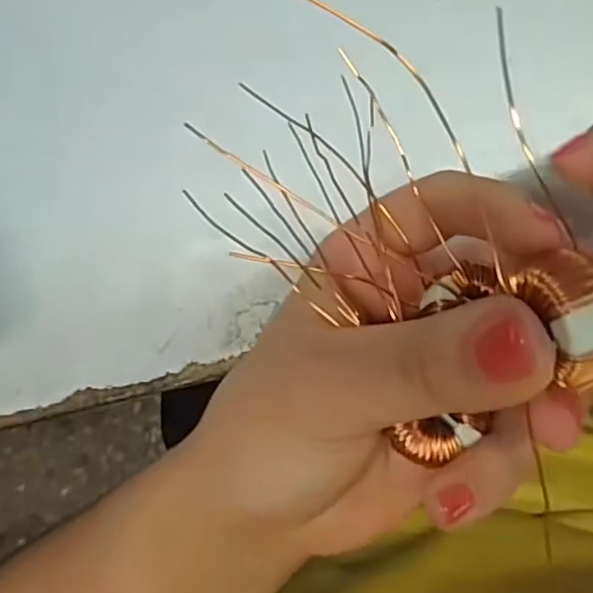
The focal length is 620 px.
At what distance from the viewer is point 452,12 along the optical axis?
22.1cm

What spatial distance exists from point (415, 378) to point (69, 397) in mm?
172

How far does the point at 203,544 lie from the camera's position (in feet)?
0.61

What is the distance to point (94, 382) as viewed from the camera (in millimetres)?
257

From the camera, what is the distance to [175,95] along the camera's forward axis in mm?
244

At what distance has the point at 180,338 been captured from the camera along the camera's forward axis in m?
0.25

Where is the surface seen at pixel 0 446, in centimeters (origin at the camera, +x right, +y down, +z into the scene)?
(-44.0, 21.4, 104.0)

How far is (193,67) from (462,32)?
0.11m

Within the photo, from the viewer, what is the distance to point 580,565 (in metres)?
0.25

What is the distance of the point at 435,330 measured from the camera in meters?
0.12

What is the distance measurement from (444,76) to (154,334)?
0.15 metres

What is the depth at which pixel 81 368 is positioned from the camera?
0.26 m

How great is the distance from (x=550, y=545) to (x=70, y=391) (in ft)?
0.67

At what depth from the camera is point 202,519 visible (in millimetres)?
181

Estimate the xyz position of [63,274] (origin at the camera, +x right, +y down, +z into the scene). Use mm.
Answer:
(-89, -11, 254)

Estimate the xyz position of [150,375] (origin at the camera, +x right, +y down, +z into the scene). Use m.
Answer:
(-0.055, 0.028, 0.255)

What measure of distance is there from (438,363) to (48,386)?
0.18m
